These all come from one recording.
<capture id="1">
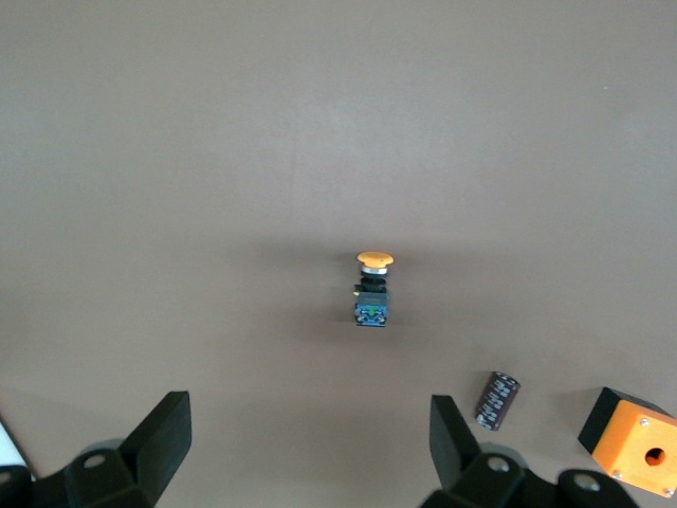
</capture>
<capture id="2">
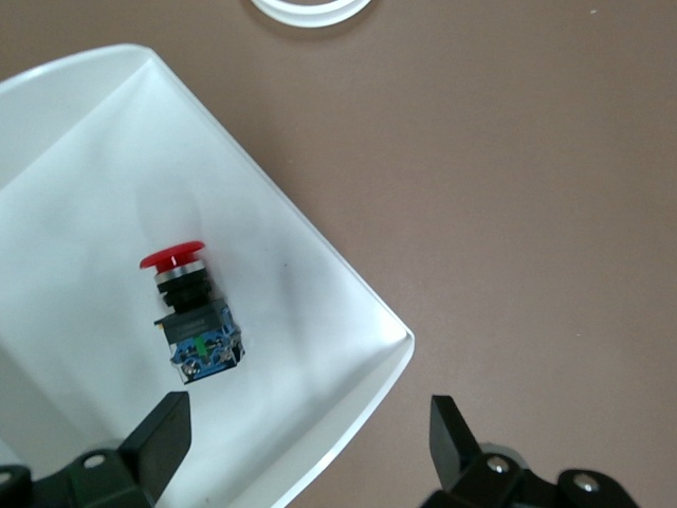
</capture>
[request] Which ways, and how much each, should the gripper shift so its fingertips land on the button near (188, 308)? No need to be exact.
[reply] Shift 8 cm left, 2 cm up and 8 cm forward.
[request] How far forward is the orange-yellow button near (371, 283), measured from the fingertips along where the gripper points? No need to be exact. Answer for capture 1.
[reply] 29 cm more.
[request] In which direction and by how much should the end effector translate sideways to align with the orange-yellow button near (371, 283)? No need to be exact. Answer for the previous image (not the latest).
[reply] For the orange-yellow button near (371, 283): 5 cm right.
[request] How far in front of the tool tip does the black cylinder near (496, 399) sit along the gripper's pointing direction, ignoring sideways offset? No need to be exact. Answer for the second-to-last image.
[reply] Approximately 29 cm.
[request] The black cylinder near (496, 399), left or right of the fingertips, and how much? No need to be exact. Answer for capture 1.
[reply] About 19 cm right, I think.
